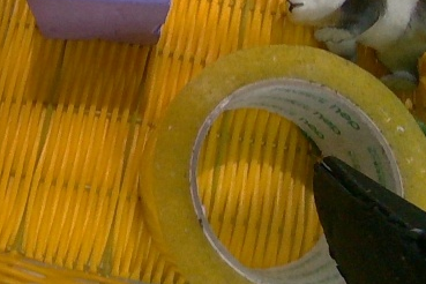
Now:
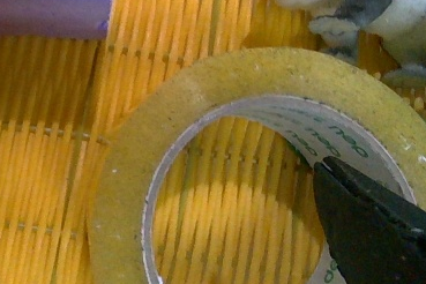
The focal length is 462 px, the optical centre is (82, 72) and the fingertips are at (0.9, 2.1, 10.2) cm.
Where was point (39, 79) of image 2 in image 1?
[104, 74]
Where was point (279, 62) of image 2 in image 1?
[291, 55]
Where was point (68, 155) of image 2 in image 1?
[125, 134]
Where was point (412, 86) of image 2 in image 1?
[402, 88]
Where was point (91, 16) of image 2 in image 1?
[152, 21]
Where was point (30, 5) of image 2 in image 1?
[110, 9]
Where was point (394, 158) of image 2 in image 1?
[378, 127]
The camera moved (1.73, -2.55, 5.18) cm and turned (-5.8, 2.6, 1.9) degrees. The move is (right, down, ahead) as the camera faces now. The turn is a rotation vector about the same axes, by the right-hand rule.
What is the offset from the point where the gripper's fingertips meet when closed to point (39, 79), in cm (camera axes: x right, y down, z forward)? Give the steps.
Match in image 1: (104, 74)
Lens distortion: small
Corrected for the turn = (104, 74) rotated by (5.8, -2.6, -1.9) degrees = (82, 27)
Disparity in y = 27 - 79 = -52 px
Pixels from centre = 27 - 72 = -45 px
Depth = (focal length * move down - pixels from centre * move ahead) / disparity = (462 * (-2.55) - (-45) * 5.18) / (-52) = (-1178.1 - (-233.1)) / (-52) = -945 / (-52) = 18.2 cm
Right of the camera = (x - centre x) * depth / focal length = (39 - 82) * 18.2 / 462 = -1.7 cm
Down from the camera = (y - centre y) * depth / focal length = (79 - 72) * 18.2 / 462 = 0.3 cm
From the fingertips = (right, down, depth) - fingertips = (-1.7, 0.3, 18.2) - (0.9, 2.1, 10.2) = (-2.6, -1.8, 8.0) cm
Between the fingers? no
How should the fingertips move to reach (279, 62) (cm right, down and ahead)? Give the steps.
Match in image 1: (291, 55)
Lens distortion: small
Corrected for the turn = (291, 55) rotated by (5.8, -2.6, -1.9) degrees = (267, 2)
Disparity in y = 2 - 62 = -60 px
Pixels from centre = 2 - 72 = -70 px
Depth = (focal length * move down - pixels from centre * move ahead) / disparity = (462 * (-2.55) - (-70) * 5.18) / (-60) = (-1178.1 - (-362.6)) / (-60) = -815.5 / (-60) = 13.6 cm
Right of the camera = (x - centre x) * depth / focal length = (279 - 82) * 13.6 / 462 = 5.8 cm
Down from the camera = (y - centre y) * depth / focal length = (62 - 72) * 13.6 / 462 = -0.3 cm
From the fingertips = (right, down, depth) - fingertips = (5.8, -0.3, 13.6) - (0.9, 2.1, 10.2) = (4.9, -2.4, 3.4) cm
Between the fingers? no
